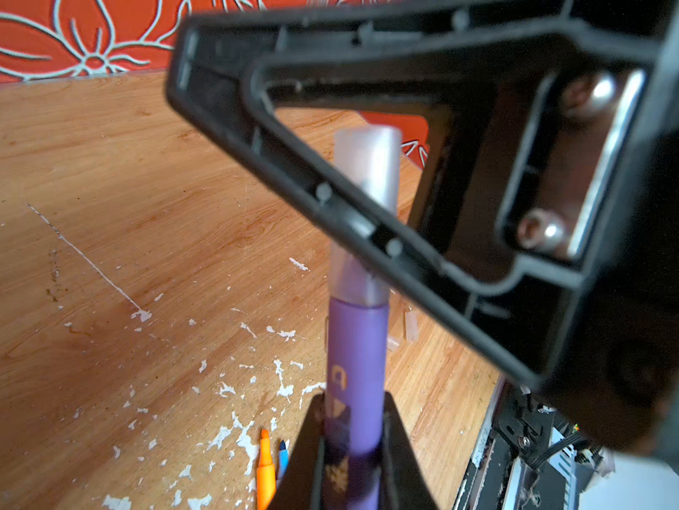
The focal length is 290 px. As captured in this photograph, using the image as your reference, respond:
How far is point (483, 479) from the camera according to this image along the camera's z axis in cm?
32.6

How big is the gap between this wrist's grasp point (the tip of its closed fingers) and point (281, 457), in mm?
214

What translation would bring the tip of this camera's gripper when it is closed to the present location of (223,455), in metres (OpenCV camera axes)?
(-0.102, 0.115, 0.162)

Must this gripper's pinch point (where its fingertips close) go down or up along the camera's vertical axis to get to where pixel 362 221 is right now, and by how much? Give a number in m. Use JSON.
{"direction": "up", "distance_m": 0.054}

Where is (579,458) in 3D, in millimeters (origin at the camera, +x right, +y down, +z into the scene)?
(314, 248, 376)

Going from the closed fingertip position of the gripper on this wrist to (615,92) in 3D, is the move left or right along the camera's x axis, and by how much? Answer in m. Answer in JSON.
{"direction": "right", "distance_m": 0.043}

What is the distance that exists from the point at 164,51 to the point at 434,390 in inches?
26.65

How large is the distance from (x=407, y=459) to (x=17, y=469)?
0.987ft

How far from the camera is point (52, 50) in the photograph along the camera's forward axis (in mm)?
408

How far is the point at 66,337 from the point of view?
0.863ft

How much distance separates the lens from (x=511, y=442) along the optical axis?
1.152 ft

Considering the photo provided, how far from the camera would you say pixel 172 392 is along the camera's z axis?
26.8 cm

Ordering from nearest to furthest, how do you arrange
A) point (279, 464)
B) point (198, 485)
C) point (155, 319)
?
1. point (198, 485)
2. point (279, 464)
3. point (155, 319)

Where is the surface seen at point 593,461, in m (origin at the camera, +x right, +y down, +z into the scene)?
(0.335, 0.254, 0.379)

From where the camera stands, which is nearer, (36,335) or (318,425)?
(318,425)

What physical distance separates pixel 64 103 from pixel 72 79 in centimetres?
6.9

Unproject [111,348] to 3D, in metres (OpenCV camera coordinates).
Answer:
(-0.209, 0.079, 0.270)

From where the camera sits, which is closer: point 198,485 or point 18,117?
point 198,485

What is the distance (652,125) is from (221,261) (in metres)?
0.363

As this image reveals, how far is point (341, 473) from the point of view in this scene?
0.242ft

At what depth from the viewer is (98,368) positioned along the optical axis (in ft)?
0.850

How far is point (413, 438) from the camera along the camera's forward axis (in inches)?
12.51

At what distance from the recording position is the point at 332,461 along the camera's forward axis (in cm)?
7.4

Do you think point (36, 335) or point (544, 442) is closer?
point (36, 335)

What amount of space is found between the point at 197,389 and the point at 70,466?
0.091m

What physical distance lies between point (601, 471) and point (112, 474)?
1.781 ft

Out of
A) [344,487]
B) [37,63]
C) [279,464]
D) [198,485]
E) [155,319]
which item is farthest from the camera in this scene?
[37,63]
